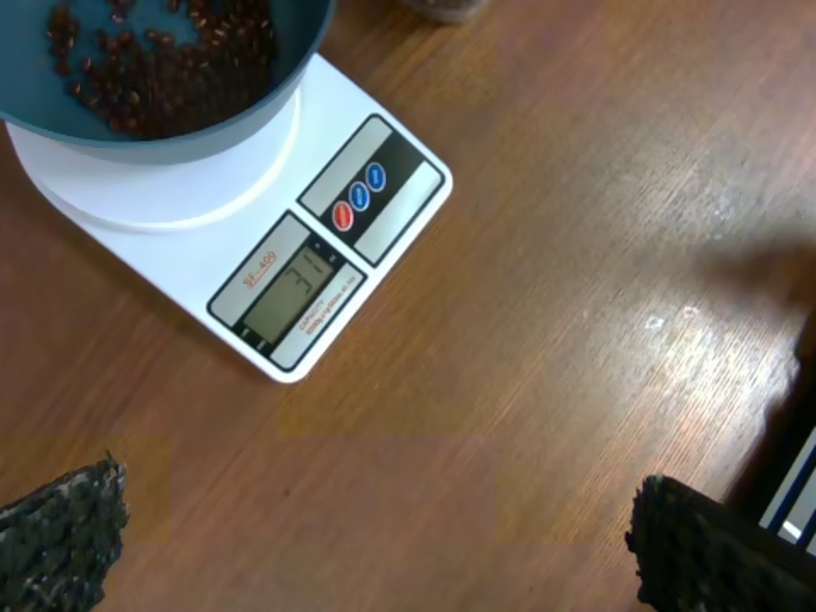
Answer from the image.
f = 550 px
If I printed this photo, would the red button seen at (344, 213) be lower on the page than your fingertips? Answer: No
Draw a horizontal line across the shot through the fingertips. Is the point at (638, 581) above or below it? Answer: Below
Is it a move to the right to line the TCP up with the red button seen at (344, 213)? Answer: No
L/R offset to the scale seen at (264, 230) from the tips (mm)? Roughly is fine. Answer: left by 65
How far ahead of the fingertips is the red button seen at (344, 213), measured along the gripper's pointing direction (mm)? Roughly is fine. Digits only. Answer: 220
